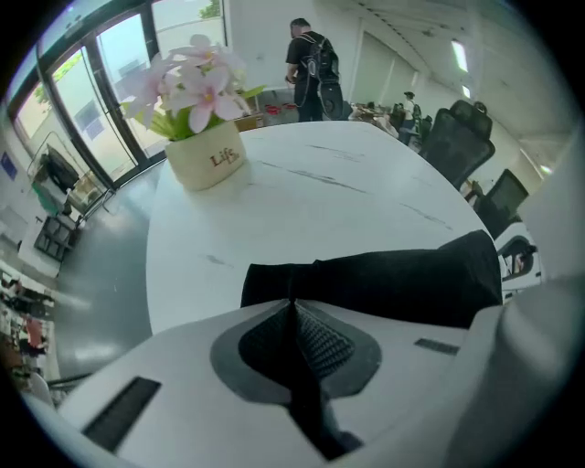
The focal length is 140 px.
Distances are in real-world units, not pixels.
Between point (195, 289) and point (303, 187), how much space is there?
0.184 metres

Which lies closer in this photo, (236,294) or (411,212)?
(236,294)

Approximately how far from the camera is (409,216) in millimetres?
178

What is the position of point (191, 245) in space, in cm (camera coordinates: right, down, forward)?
(-11.7, 1.7, 14.1)

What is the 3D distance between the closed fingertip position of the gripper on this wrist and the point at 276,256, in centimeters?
4.6

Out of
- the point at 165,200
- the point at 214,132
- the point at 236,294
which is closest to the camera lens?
the point at 236,294

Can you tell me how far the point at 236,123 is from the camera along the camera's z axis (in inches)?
49.24

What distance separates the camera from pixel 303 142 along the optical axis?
0.277 meters

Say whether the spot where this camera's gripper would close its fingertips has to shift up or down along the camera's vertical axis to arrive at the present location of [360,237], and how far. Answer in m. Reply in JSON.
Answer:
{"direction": "up", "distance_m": 0.046}

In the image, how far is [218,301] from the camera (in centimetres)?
11.3

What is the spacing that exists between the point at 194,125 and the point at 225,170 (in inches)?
3.79

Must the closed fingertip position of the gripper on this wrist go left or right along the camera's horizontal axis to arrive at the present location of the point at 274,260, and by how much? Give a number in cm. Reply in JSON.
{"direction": "left", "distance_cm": 2.5}

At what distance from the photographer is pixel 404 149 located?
32.8cm

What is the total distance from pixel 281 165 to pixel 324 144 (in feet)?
0.438

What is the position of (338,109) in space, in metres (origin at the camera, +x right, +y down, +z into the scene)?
(0.526, -1.364, 1.205)

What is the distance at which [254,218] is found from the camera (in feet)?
0.537

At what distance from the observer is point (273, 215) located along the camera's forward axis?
6.56 inches

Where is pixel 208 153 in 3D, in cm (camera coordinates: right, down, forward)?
(-11.1, -10.4, 15.4)

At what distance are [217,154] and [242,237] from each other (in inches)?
4.89

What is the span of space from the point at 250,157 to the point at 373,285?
27.4 centimetres

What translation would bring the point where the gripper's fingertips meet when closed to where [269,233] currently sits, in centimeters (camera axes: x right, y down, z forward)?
(-3.3, -5.0, 4.3)

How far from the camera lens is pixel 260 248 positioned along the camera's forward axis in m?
0.143

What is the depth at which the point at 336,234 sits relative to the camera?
0.156 m

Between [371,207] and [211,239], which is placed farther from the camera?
[371,207]

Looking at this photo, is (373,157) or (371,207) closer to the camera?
(371,207)

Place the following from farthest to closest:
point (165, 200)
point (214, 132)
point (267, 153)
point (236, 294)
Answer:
point (267, 153) > point (165, 200) > point (214, 132) > point (236, 294)

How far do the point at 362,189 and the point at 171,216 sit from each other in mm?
291
